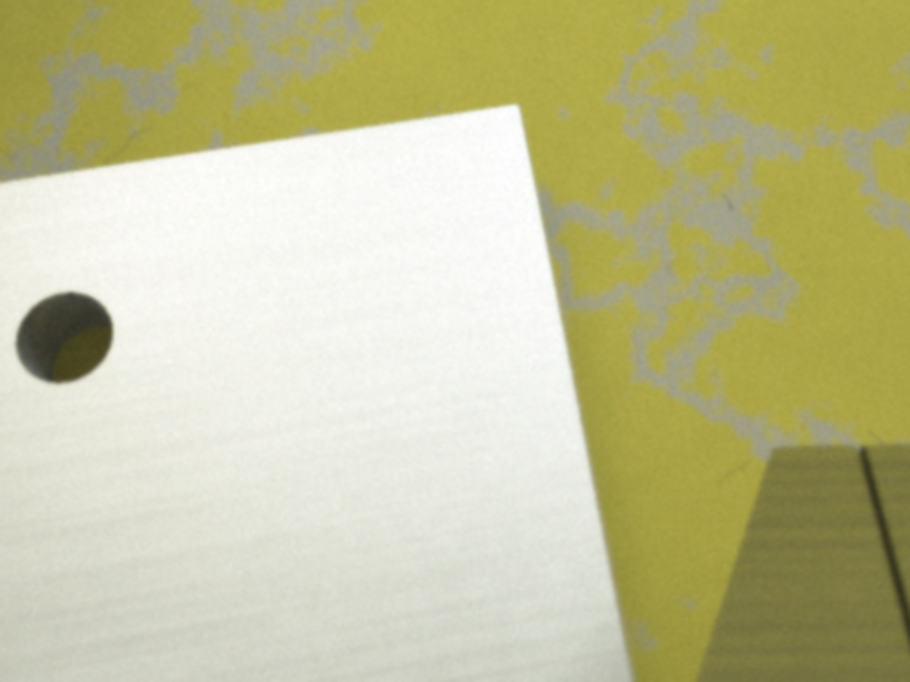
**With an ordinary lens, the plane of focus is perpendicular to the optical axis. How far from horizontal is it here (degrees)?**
Roughly 18°.

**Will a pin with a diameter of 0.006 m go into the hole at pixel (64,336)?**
Yes.

